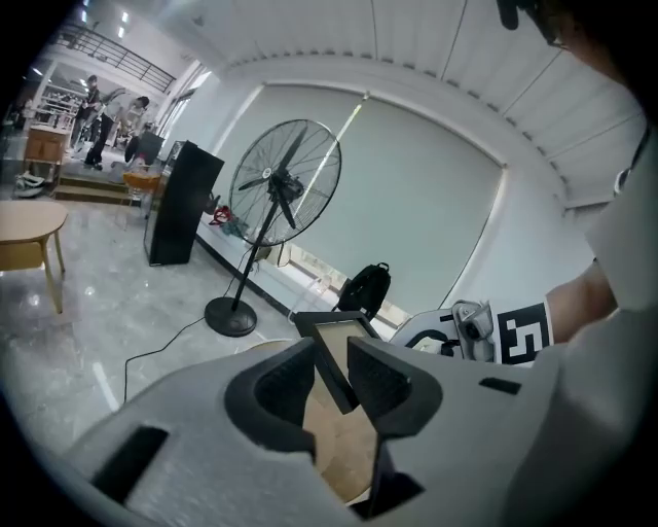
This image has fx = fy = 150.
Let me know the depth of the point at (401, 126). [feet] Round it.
4 feet
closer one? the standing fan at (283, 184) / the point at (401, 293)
the standing fan at (283, 184)
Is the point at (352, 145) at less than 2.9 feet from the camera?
no
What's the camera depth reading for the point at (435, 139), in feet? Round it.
4 feet
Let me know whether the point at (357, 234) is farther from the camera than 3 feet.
yes
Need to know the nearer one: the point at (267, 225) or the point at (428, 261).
the point at (267, 225)
